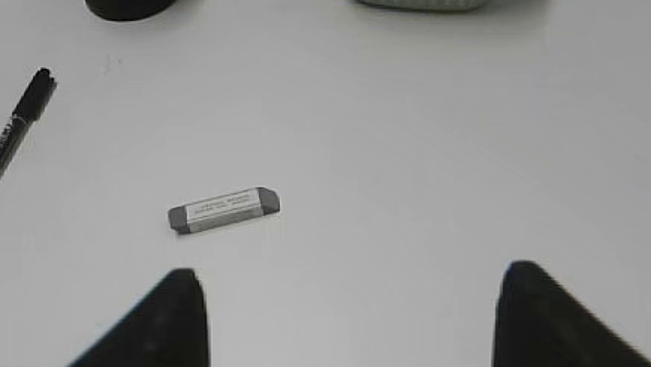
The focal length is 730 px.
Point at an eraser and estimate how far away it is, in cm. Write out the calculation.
Pixel: (229, 208)
Edges: (169, 224), (277, 197)
Size in pixels = sqrt((277 - 169)^2 + (224 - 197)^2) = 111 px
Actual size ≈ 6.4 cm
Depth = focal length * actual size / size in pixels = 730 * 6.4 / 111 = 42.1 cm
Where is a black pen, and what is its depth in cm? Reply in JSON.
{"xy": [39, 89], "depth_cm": 51.3}
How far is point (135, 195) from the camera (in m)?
0.458
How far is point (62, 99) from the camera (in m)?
0.518
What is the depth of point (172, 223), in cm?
43.0
